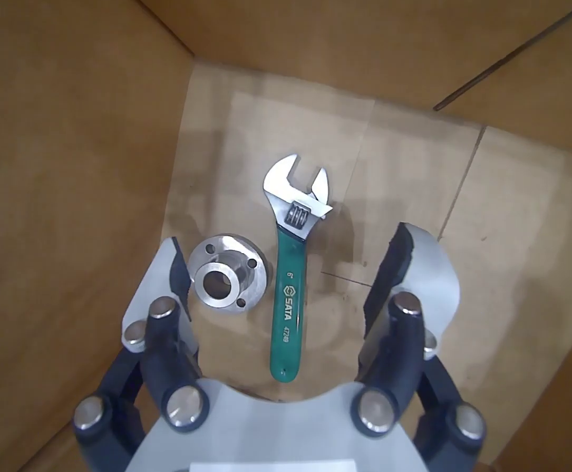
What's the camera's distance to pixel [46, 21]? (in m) 0.071
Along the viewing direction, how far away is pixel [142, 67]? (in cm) 11.7
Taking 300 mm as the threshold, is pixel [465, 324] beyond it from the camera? no
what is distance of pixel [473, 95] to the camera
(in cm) 10.7
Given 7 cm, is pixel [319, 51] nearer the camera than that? no
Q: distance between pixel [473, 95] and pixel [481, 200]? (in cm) 6.3
